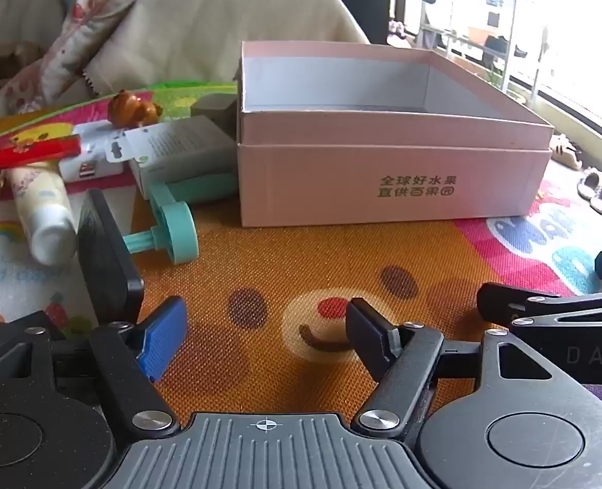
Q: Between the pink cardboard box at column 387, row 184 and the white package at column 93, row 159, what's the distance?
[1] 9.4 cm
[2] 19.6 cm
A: 2
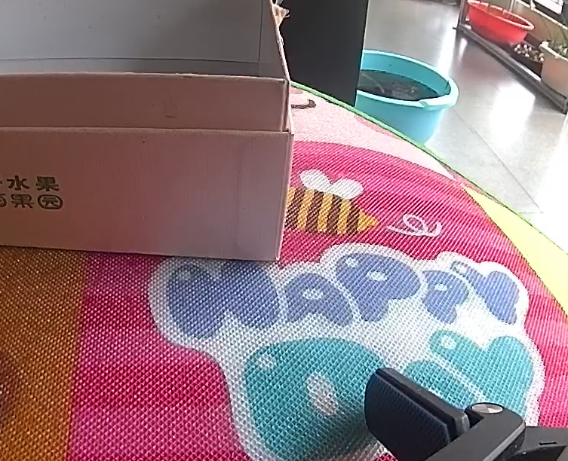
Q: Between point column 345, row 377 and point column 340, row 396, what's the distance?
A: 0.7 cm.
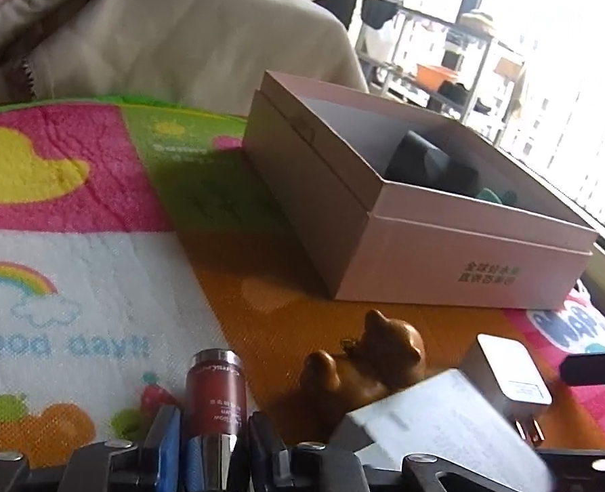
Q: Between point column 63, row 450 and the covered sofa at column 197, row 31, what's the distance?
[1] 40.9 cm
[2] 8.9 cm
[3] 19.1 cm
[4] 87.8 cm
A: 1
